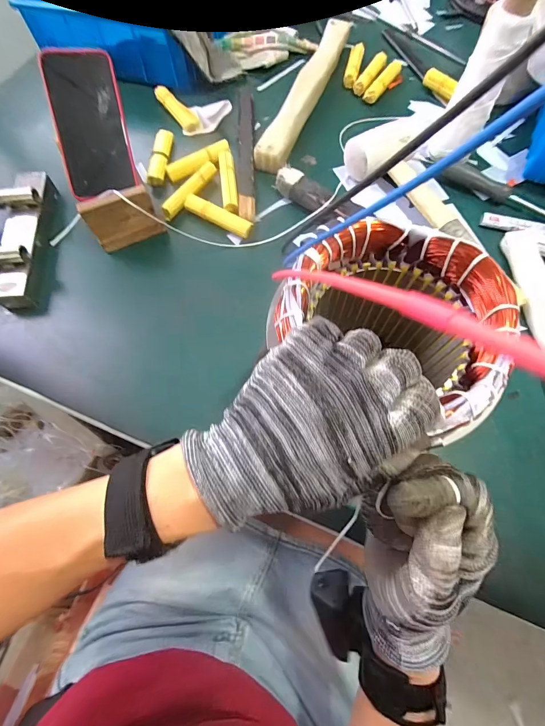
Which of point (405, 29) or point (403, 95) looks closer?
point (403, 95)

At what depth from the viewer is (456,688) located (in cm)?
84.0

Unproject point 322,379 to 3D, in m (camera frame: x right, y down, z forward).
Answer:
(0.024, 0.008, 0.163)

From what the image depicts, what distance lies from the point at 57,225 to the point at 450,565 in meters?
0.562

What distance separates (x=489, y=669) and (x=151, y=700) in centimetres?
95.9

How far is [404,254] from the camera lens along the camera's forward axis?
241 mm

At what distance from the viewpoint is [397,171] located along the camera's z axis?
1.433 feet

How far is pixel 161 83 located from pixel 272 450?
2.147 ft

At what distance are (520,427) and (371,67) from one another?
22.85 inches

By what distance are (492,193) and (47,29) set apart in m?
0.719

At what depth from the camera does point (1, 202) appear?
0.422 m

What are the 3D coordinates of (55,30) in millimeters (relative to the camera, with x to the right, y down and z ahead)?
(-340, -522, 527)

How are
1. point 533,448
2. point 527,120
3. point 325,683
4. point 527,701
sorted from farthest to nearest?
point 527,701 > point 527,120 > point 325,683 > point 533,448

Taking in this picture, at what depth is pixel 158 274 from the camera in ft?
1.778

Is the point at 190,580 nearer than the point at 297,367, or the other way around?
the point at 297,367

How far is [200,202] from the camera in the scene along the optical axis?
44.1cm

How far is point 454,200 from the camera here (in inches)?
17.78

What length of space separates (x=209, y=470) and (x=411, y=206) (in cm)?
43.2

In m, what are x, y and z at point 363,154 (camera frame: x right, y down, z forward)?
(0.114, -0.263, 0.423)

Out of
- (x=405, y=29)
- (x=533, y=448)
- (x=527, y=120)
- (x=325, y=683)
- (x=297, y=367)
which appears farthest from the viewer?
(x=405, y=29)

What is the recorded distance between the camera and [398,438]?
0.509 feet

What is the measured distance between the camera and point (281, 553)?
0.462 m
